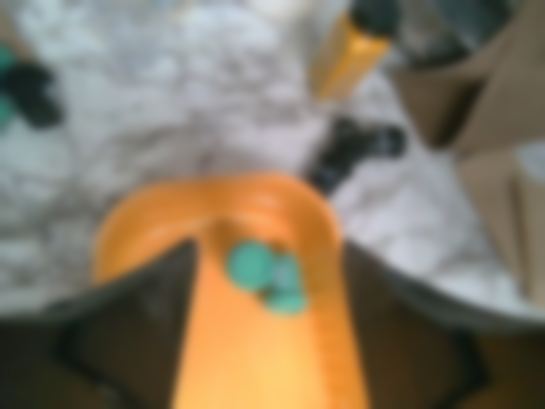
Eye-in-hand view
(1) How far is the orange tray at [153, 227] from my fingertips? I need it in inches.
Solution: 5 inches
